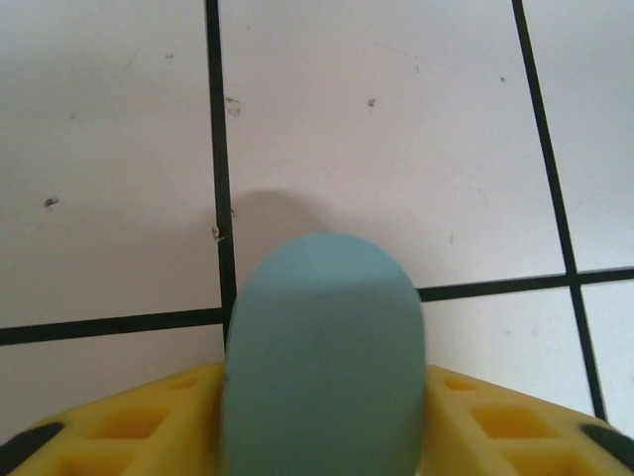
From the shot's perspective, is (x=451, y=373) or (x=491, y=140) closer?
(x=451, y=373)

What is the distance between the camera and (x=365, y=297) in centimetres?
8.3

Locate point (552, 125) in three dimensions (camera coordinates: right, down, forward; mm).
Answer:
(75, -36, 123)

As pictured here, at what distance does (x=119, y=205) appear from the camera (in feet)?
0.323

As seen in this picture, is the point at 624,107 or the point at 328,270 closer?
the point at 328,270

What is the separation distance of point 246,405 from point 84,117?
83mm

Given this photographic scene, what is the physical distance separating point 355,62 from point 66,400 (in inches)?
4.57

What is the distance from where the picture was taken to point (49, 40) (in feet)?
0.337

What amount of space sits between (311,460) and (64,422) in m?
0.044

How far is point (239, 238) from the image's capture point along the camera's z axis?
0.102 meters

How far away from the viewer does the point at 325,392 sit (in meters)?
0.078

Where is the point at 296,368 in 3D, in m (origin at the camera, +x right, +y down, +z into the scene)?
(-0.004, 0.026, 0.079)

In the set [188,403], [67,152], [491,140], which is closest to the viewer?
[188,403]

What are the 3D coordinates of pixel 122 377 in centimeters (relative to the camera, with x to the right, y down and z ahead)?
(-4.6, 3.2, 9.2)

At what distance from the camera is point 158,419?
0.071 m

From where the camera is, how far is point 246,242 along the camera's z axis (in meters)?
0.102

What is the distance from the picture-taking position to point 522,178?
11.8cm

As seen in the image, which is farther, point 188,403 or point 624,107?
point 624,107

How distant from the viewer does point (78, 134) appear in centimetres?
10.0

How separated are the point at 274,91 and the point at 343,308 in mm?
65

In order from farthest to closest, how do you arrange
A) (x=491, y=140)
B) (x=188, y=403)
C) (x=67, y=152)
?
(x=491, y=140)
(x=67, y=152)
(x=188, y=403)

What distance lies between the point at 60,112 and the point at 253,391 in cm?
8.5

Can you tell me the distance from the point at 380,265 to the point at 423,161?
0.044m
